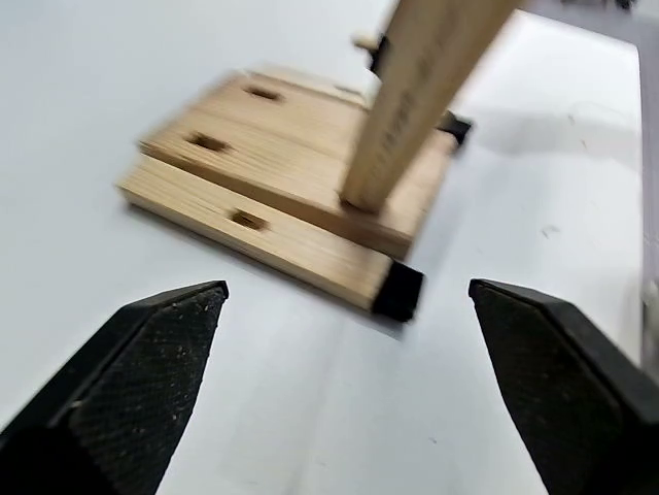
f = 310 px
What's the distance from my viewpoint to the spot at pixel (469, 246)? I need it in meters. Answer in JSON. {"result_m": 0.235}
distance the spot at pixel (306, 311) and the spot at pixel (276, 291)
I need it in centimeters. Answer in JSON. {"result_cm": 2.4}
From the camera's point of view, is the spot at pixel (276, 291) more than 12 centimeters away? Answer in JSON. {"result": true}
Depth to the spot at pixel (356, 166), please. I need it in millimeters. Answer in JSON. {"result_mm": 196}
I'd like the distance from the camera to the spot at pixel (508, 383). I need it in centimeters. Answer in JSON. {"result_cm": 7.8}
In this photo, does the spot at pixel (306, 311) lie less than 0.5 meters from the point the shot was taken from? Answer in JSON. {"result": true}
